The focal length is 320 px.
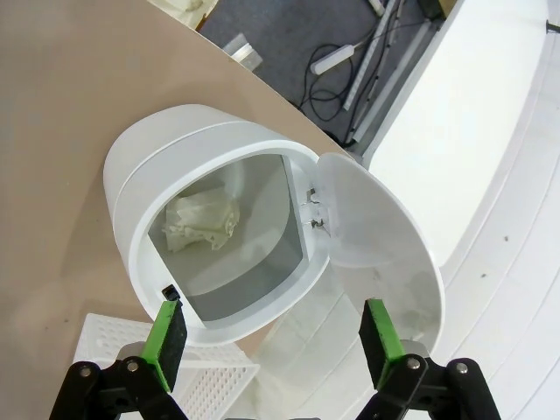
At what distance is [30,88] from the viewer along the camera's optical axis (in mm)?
168

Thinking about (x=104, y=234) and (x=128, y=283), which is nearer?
(x=104, y=234)

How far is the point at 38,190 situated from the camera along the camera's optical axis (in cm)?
20.5

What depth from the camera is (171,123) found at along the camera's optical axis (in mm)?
197

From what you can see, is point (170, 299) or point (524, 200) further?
point (524, 200)

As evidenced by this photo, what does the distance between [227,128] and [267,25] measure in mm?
1186

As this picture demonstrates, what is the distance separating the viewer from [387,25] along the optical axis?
143.2 centimetres

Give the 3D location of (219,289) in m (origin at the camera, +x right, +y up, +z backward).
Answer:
(-0.049, -0.057, -0.246)

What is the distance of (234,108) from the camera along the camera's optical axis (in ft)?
0.914

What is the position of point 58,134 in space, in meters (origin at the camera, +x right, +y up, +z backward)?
(-0.173, 0.065, -0.198)

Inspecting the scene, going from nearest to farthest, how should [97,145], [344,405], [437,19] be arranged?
1. [97,145]
2. [344,405]
3. [437,19]

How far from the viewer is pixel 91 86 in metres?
0.198

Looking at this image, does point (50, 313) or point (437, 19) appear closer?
point (50, 313)

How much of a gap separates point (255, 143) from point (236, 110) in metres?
0.147

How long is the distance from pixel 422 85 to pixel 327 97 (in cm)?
110.4

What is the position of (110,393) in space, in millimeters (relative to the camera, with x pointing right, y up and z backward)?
(-53, -54, -78)

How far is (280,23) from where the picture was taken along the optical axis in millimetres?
1142

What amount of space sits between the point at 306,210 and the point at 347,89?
4.905 ft

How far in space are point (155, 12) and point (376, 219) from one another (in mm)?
222

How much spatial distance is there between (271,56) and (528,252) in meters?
1.317

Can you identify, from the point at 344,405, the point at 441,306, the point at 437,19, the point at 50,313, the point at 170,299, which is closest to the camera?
the point at 441,306

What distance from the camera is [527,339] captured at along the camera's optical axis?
891 mm

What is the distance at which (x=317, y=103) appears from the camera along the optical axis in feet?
4.745
